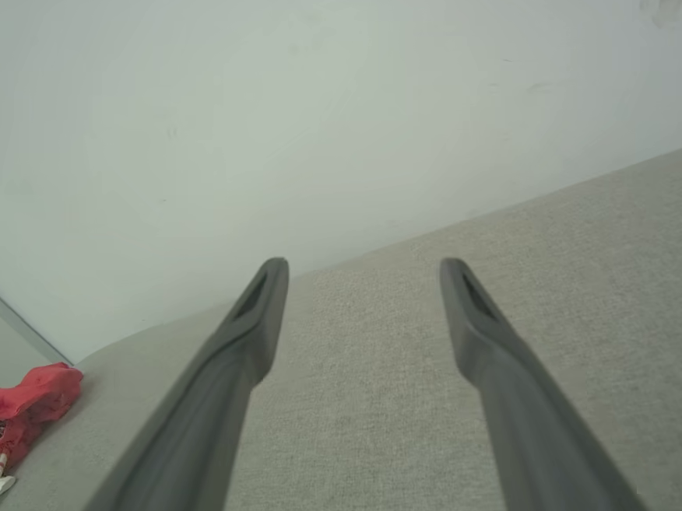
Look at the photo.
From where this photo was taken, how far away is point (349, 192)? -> 65.2 centimeters
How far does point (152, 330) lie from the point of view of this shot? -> 63.7 centimeters
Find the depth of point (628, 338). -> 21.9 centimeters
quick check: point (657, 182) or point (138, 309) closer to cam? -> point (657, 182)
